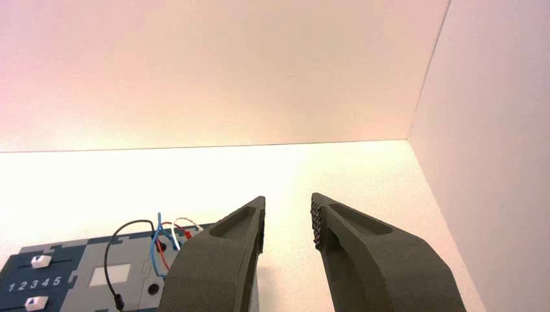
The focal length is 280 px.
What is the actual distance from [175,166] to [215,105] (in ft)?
0.54

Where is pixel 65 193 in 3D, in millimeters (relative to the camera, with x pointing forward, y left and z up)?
(575, 438, -81)

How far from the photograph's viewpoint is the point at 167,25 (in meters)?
0.48

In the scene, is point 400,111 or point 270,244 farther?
point 400,111

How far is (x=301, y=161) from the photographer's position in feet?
2.00

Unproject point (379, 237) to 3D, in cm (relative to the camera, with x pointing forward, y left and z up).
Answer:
(8.7, -3.3, -2.6)

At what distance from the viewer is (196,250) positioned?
0.08 meters

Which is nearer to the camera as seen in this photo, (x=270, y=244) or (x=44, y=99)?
(x=270, y=244)

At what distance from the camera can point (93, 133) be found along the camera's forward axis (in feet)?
2.10

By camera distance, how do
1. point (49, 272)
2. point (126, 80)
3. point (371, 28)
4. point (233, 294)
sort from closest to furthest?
point (233, 294), point (49, 272), point (371, 28), point (126, 80)

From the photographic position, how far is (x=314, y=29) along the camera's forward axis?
477 millimetres

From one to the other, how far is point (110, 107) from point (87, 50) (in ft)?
0.41

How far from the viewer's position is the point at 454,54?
441 mm

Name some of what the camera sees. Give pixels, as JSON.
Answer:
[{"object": "black wire", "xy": [106, 259]}]

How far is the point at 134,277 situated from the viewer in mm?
368

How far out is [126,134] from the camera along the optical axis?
64.1 cm

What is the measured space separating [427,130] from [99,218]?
2.162 feet

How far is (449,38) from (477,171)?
8.78 inches
